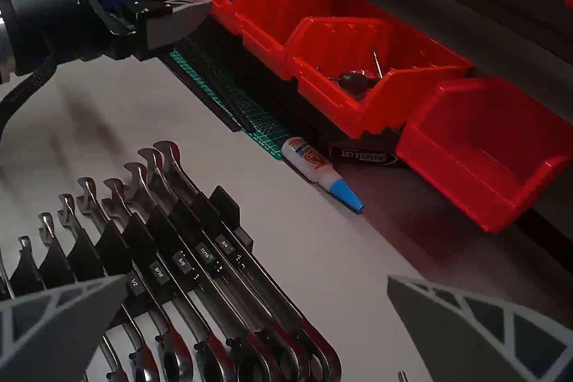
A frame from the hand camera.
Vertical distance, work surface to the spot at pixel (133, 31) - 133 mm
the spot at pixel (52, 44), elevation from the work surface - 114 mm
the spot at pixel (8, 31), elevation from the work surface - 122 mm
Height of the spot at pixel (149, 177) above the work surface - 23 mm
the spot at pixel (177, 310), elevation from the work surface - 0 mm
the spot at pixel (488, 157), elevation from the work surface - 94 mm
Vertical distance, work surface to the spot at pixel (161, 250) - 26 mm
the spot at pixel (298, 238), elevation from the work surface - 0 mm
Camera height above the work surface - 245 mm
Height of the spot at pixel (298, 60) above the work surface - 116 mm
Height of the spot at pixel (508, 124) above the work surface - 130 mm
